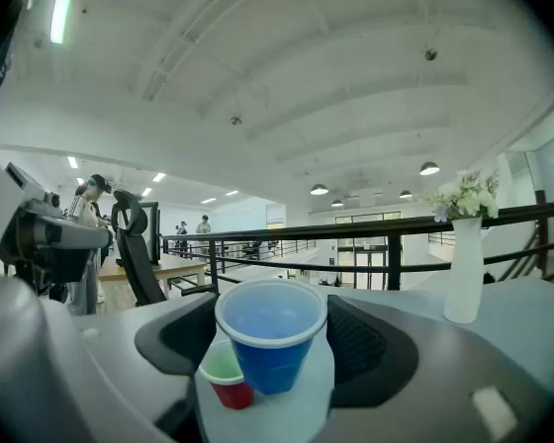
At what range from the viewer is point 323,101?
8.674 ft

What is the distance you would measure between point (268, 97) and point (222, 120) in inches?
45.17

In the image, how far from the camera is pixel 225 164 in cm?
353.6

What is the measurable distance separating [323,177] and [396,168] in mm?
2793

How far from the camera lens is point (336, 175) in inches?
224.71

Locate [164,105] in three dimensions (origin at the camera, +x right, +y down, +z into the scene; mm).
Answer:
(-2092, -2216, 1983)

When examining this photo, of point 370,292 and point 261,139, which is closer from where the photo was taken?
point 370,292

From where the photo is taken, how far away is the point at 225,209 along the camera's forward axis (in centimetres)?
658.4

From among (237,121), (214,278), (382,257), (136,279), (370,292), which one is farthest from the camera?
(382,257)

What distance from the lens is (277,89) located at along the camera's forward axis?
2345mm

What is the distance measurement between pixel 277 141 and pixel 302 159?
1.148m

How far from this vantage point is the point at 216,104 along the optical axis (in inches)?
94.64

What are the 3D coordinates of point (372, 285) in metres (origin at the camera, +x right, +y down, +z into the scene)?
(4.780, 3.156, 6.447)

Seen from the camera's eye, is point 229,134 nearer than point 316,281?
Yes

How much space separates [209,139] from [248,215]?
369.0cm

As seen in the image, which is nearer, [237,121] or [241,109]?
[237,121]

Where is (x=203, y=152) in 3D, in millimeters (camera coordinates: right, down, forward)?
(-1645, -1556, 2989)

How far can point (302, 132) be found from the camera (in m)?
3.697

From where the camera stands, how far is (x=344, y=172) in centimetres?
541.3

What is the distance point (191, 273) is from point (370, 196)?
21.186ft

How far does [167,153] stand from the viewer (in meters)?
2.369

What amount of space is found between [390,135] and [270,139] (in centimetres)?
341.1

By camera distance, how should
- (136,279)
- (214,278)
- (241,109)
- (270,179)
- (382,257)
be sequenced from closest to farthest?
(136,279) → (214,278) → (241,109) → (270,179) → (382,257)
